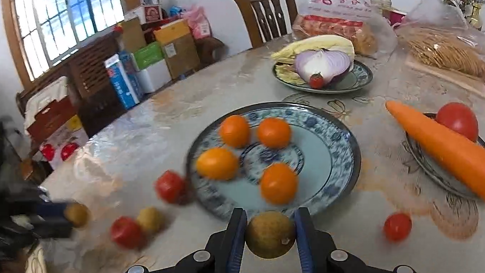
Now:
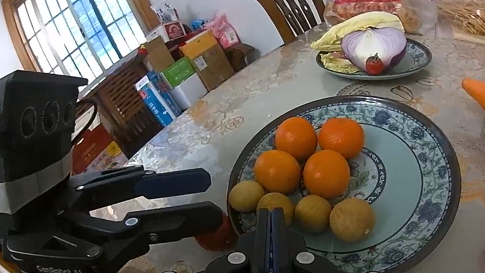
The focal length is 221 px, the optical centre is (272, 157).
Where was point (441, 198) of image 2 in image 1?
[341, 183]
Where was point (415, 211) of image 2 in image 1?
[320, 190]
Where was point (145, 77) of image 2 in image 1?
[116, 56]
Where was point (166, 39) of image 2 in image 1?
[143, 21]
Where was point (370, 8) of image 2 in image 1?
[333, 29]
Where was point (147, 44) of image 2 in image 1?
[124, 22]
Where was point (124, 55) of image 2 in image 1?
[99, 30]
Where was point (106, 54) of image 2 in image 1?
[82, 25]
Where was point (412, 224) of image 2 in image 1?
[316, 198]
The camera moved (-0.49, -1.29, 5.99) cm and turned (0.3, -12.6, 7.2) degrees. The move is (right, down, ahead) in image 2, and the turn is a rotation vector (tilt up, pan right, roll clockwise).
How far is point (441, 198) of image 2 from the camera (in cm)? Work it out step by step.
Match in image 1: (341, 183)
Lens distortion: too large to triangulate
Depth: about 10.8 cm
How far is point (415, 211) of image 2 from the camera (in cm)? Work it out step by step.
Match in image 1: (320, 190)
Lens distortion: too large to triangulate
Depth: about 11.6 cm
